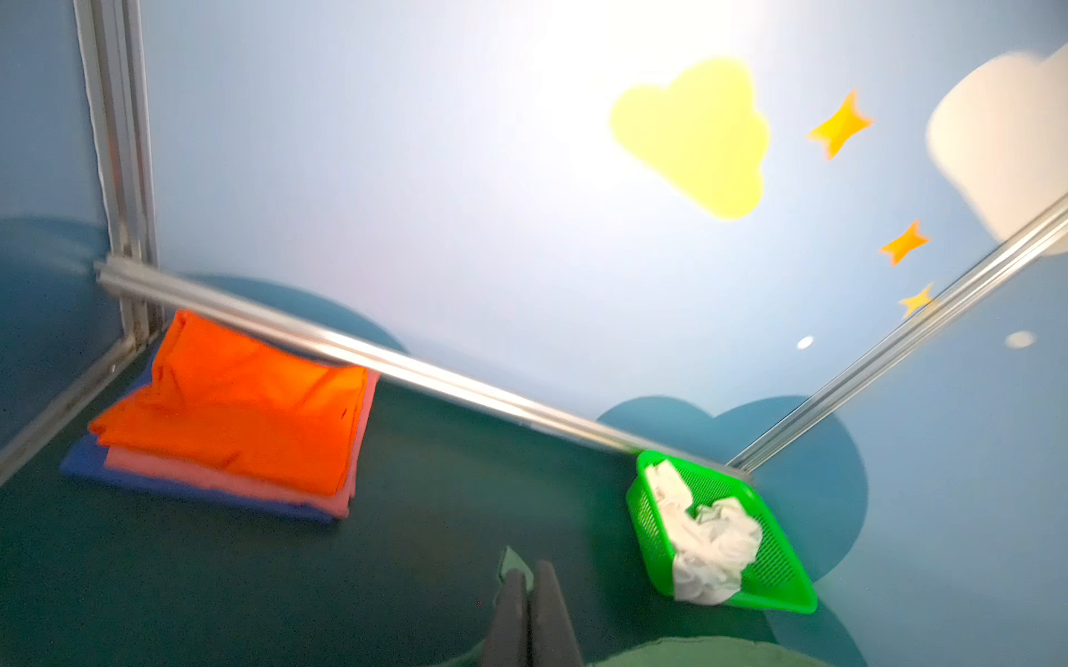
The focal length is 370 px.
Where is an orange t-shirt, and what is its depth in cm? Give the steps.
Position in the image: (239, 408)
Endpoints: (214, 467), (244, 335)
Apparent size = sqrt((244 - 214)**2 + (467 - 335)**2) = 135 px
Physical size ~ 15.5 cm
Distance from the camera = focal length * physical size / apparent size = 370 * 15.5 / 135 = 42.5 cm
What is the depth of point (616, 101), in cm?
44.7
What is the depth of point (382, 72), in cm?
40.7
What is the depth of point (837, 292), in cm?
66.1
